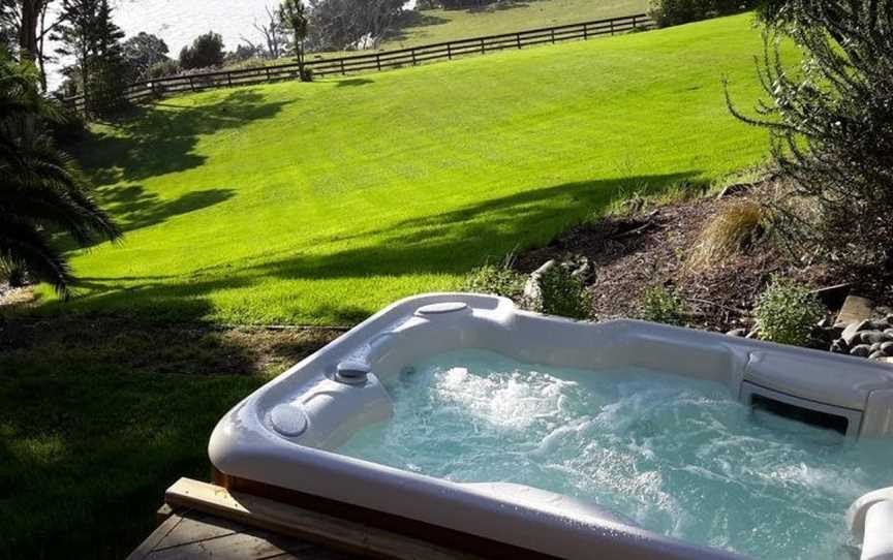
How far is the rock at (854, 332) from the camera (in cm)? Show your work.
Opposite edges: (844, 342), (870, 319)
Physical span: about 18.3 cm
Apparent span = sqrt((870 - 844)^2 + (342 - 319)^2) = 35 px
Focal length: about 790 px
Depth = focal length * physical span / apparent span = 790 * 18.3 / 35 = 413.1 cm
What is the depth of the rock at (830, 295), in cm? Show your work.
Opposite edges: (813, 292), (850, 292)
Physical span: about 21.2 cm
Apparent span = 850 - 813 = 37 px
Depth = focal length * physical span / apparent span = 790 * 21.2 / 37 = 452.6 cm
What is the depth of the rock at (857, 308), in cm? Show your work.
Opposite edges: (838, 312), (874, 312)
Physical span: about 20.1 cm
Apparent span = 874 - 838 = 36 px
Depth = focal length * physical span / apparent span = 790 * 20.1 / 36 = 441.1 cm
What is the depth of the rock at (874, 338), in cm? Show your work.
Opposite edges: (860, 339), (887, 335)
Physical span: about 13.5 cm
Apparent span = sqrt((887 - 860)^2 + (339 - 335)^2) = 27 px
Depth = focal length * physical span / apparent span = 790 * 13.5 / 27 = 395.0 cm
